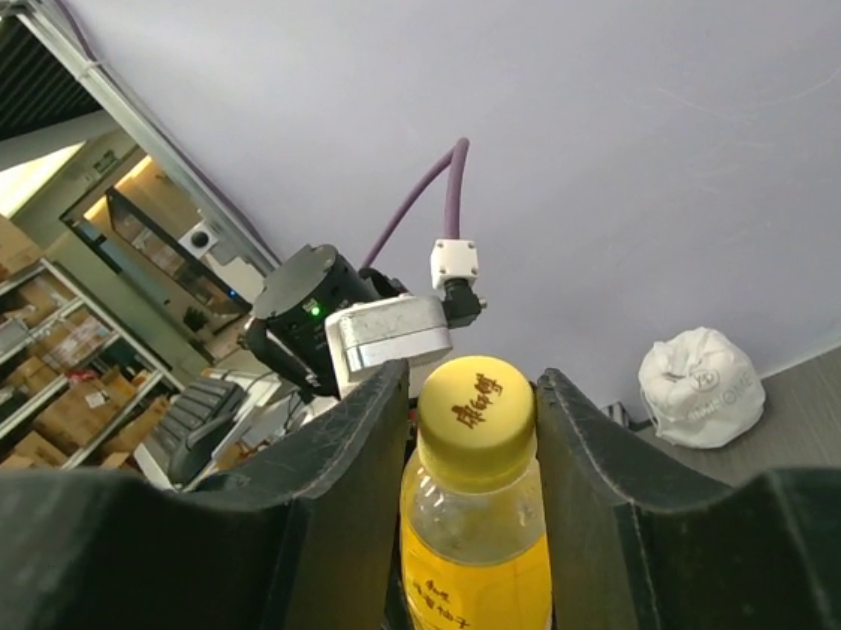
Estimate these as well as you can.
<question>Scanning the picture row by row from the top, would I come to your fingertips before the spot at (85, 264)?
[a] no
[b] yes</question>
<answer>a</answer>
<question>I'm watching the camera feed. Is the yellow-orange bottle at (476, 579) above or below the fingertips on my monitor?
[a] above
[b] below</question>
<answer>b</answer>
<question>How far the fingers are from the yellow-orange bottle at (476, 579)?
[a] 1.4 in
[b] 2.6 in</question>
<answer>b</answer>
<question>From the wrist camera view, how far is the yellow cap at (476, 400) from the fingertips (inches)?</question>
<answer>0.3 in</answer>
